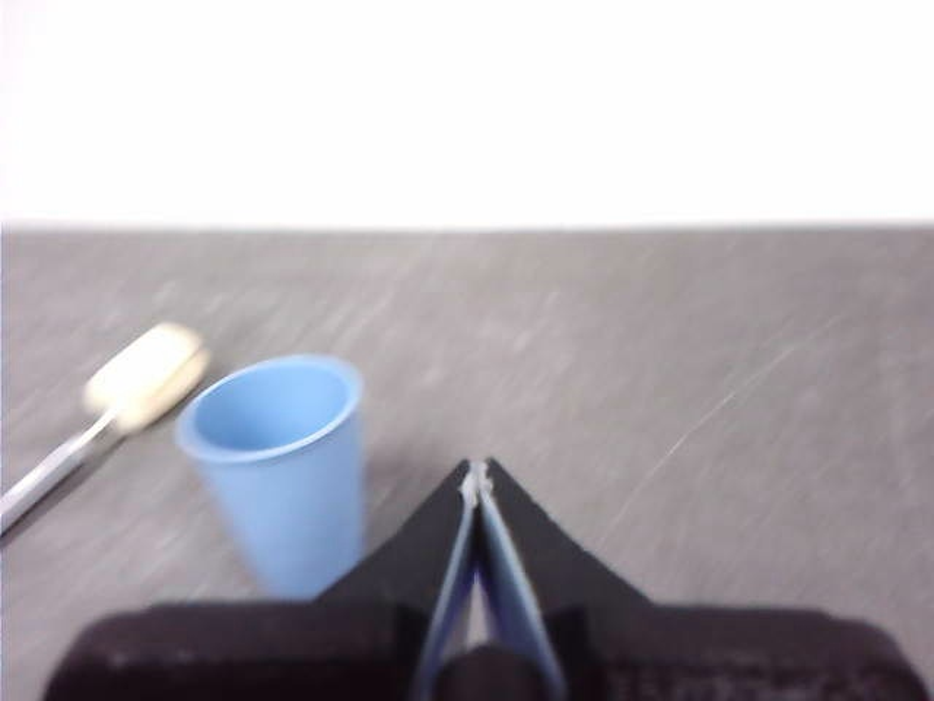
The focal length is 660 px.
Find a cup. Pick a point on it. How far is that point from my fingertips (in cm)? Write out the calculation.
Where the fingertips would meet: pixel (477, 475), depth ~ 13.4 cm
Cup: pixel (279, 468), depth ~ 29.3 cm
Ahead = object depth - fingertip depth = 29.3 - 13.4 = 15.9 cm
Right of the fingertips ~ -8.8 cm
Down from the fingertips ~ 2.7 cm
Straight-line distance = sqrt(ahead**2 + right**2 + down**2) = sqrt(15.9**2 + (-8.8)**2 + 2.7**2) = 18.4 cm
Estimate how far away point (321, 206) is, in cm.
82.9
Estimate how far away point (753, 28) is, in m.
0.642
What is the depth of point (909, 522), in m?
0.358
